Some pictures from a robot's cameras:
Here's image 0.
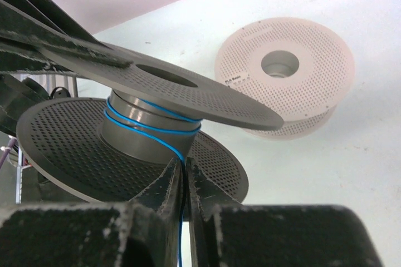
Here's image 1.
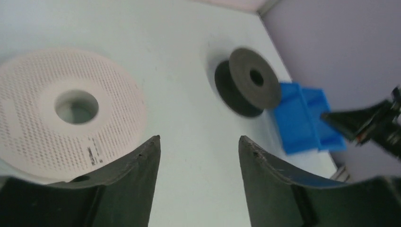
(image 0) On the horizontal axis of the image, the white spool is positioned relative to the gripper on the right.
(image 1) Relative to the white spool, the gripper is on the right.
